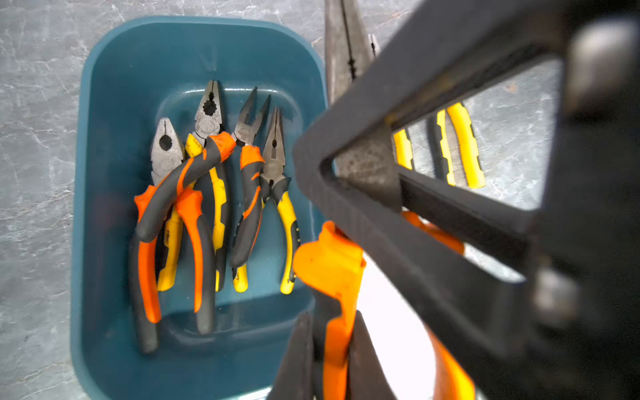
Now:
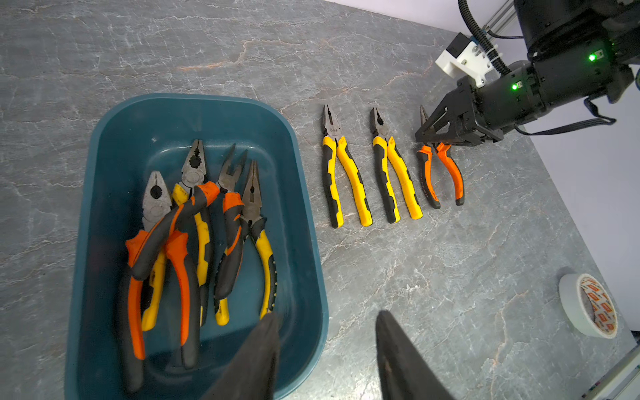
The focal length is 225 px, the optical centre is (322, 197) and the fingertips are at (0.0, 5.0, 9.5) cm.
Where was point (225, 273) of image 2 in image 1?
[240, 238]
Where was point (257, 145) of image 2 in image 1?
[282, 89]
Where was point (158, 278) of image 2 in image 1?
[174, 237]
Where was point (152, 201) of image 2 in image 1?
[161, 153]
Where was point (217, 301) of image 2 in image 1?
[234, 267]
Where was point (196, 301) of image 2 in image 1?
[212, 265]
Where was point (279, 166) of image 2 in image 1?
[306, 115]
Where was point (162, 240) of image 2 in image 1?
[170, 198]
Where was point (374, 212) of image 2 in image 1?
[421, 176]
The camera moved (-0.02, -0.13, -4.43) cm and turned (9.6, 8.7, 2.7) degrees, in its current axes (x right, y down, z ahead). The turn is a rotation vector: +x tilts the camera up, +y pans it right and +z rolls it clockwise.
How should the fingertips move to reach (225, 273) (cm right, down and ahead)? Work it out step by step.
Same point in image 1: (240, 238)
Lens distortion: small
Without the rotation = (240, 238) rotated by (-9.6, -8.7, -2.7) degrees = (197, 289)
Disparity in x = 197 - 225 = -28 px
Pixels from centre = 197 - 322 = -125 px
Depth = (focal length * move right - pixels from centre * move ahead) / disparity = (225 * (-0.02) - (-125) * (-4.43)) / (-28) = (-4.5 - 553.75) / (-28) = -558.25 / (-28) = 19.9 cm
Right of the camera ~ -8.7 cm
Down from the camera ~ 6.3 cm
Offset = (right, down, depth) - fingertips = (-8.7, 6.3, 19.9) - (0.0, 5.0, 9.5) = (-8.7, 1.3, 10.4) cm
Between the fingers? no
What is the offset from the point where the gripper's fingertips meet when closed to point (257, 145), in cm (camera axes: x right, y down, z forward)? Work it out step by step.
Same point in image 1: (282, 89)
Lens distortion: small, but non-square pixels can throw off triangulation
Estimated depth ~ 27.8 cm
Right of the camera ~ -8.0 cm
Down from the camera ~ -5.9 cm
Offset = (right, down, depth) - fingertips = (-8.0, -5.9, 27.8) - (0.0, 5.0, 9.5) = (-8.0, -10.9, 18.3) cm
Between the fingers? no
